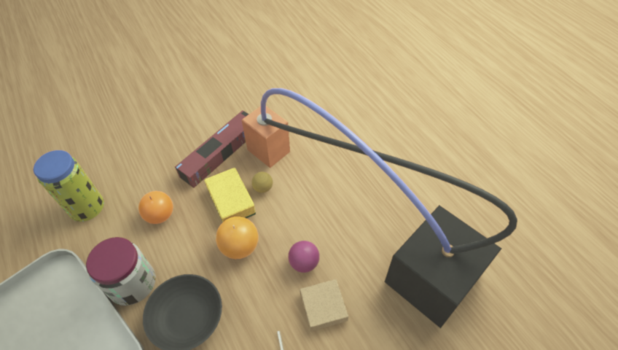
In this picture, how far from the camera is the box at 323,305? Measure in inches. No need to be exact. about 30 inches
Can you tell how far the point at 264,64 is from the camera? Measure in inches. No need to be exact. about 45 inches
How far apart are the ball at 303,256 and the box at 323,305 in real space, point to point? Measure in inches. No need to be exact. about 3 inches
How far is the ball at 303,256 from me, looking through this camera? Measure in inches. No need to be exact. about 31 inches
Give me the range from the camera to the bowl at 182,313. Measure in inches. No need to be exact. about 30 inches
